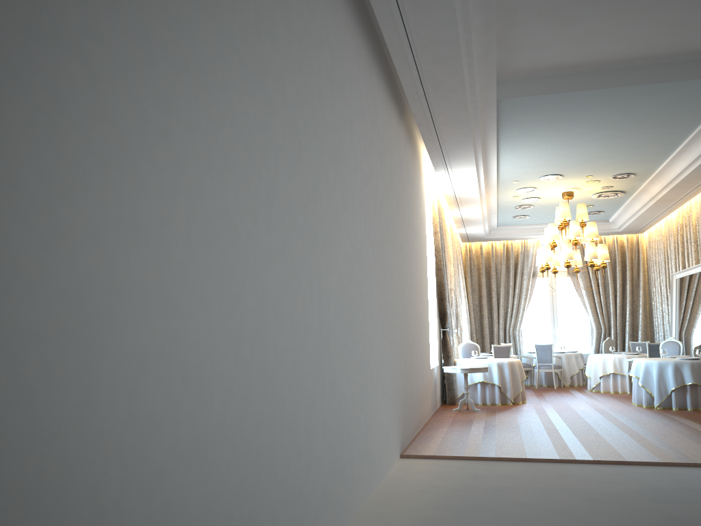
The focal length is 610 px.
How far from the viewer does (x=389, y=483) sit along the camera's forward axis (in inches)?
222

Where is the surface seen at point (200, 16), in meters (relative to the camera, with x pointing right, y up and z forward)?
(-0.61, 1.00, 2.47)

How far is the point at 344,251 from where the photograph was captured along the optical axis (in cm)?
468

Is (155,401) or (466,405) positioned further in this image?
(466,405)

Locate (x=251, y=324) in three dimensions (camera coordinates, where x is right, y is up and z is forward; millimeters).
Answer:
(-463, -287, 2841)

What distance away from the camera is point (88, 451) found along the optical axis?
1684mm

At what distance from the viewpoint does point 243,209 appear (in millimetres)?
2807

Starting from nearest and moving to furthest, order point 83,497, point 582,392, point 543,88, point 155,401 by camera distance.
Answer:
point 83,497, point 155,401, point 543,88, point 582,392

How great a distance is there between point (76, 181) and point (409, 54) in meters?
4.85

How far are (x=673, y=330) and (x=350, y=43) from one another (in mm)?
11504

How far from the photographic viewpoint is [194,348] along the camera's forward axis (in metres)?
2.30

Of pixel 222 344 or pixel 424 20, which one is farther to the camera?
pixel 424 20

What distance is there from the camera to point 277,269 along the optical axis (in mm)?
3215

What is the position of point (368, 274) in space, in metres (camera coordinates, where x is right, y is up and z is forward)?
(0.17, -0.11, 5.53)

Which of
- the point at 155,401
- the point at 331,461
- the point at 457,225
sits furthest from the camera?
the point at 457,225

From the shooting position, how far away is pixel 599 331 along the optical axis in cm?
1674

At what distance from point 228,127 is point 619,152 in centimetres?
911

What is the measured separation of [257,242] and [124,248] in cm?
109

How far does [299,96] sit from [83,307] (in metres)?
2.38

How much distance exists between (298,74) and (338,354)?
1.94 m

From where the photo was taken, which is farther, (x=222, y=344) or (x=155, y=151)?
(x=222, y=344)

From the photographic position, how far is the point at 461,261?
16.4 meters

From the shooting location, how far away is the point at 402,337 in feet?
24.0
